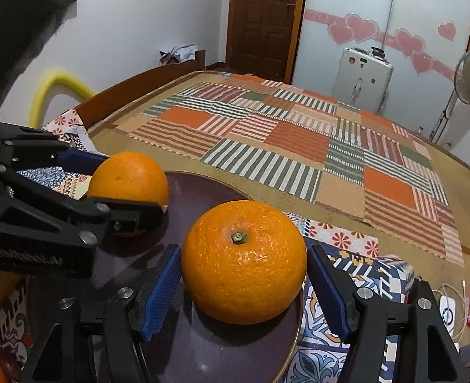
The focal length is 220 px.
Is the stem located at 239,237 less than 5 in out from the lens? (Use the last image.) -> Yep
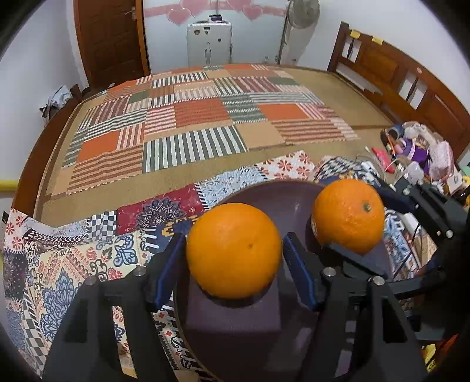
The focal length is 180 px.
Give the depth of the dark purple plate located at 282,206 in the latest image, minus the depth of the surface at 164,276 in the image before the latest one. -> 3 in
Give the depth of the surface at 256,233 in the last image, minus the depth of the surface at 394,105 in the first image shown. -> -51 in
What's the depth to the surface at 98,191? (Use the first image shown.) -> 5 in
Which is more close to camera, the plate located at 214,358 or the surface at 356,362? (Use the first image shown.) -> The surface at 356,362
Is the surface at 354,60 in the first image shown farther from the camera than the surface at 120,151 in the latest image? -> Yep
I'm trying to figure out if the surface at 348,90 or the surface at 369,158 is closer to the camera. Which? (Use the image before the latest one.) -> The surface at 369,158
